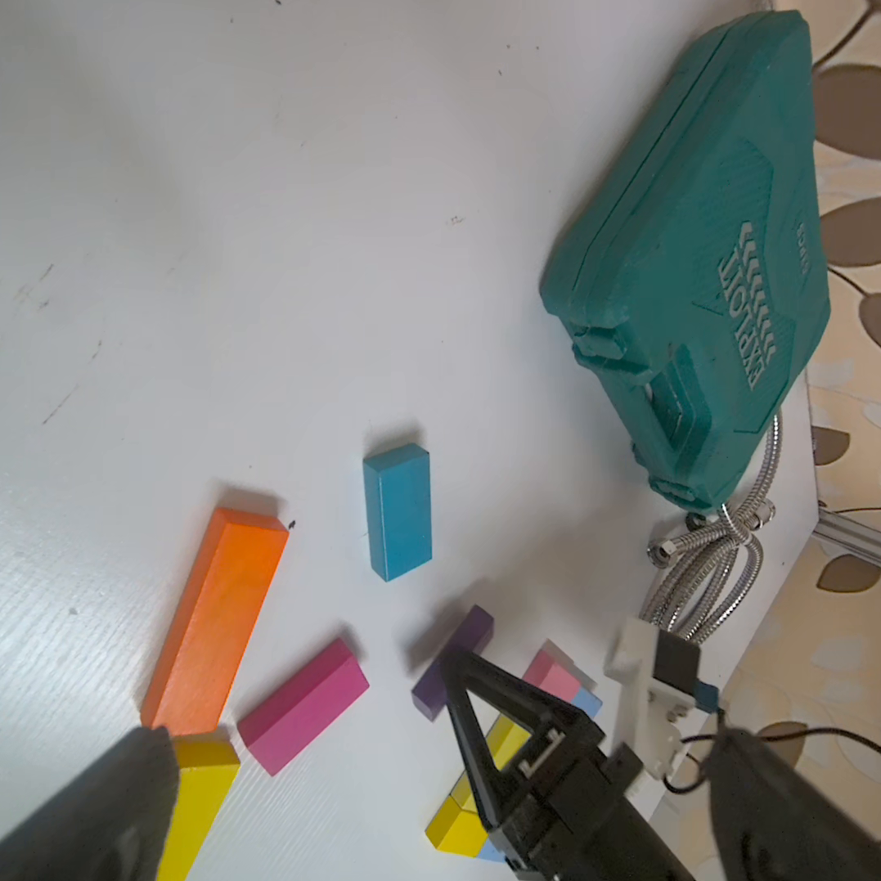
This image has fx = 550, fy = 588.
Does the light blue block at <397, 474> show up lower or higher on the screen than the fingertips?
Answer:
Higher
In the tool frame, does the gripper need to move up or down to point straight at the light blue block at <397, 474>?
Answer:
Down
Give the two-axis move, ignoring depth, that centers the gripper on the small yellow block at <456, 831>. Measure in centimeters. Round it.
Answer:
1 centimetre to the right / 32 centimetres down
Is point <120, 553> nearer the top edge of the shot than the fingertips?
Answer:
Yes
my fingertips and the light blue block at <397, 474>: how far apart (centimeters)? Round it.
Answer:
Around 17 centimetres
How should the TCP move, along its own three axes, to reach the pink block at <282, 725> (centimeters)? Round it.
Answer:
8 centimetres to the left / 14 centimetres down / 11 centimetres forward
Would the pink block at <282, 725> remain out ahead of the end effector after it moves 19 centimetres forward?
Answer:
No
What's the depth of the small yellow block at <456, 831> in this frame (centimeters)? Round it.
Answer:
Around 39 centimetres
